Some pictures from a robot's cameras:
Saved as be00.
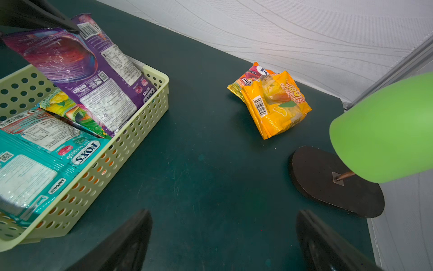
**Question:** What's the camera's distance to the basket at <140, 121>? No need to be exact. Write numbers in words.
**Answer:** twenty-eight centimetres

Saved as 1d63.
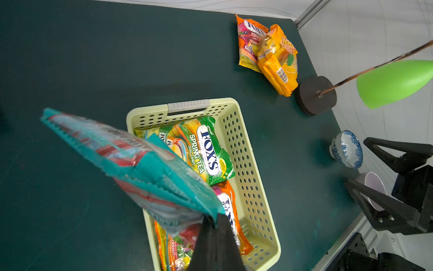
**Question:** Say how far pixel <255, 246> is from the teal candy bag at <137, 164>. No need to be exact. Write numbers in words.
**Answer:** thirty-four centimetres

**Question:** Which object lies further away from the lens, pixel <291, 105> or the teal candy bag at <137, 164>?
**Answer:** pixel <291, 105>

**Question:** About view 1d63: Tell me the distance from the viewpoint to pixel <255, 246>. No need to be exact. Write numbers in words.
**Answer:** thirty-three centimetres

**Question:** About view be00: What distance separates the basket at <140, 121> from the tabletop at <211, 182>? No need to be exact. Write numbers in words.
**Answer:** eighteen centimetres

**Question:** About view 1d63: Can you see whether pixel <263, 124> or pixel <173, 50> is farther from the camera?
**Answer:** pixel <263, 124>

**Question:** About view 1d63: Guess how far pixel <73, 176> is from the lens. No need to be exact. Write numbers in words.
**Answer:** twenty-seven centimetres

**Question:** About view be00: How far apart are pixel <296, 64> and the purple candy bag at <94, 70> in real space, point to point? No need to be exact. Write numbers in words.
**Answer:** fifty-four centimetres

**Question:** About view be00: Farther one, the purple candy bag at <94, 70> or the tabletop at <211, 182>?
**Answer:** the tabletop

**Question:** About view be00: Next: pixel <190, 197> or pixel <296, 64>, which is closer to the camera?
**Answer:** pixel <190, 197>

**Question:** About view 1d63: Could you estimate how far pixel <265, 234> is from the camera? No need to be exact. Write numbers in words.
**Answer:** thirty-two centimetres

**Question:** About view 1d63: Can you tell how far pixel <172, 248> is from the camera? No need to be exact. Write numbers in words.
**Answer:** twenty-eight centimetres

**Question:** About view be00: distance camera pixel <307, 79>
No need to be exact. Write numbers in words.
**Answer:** fifty-three centimetres

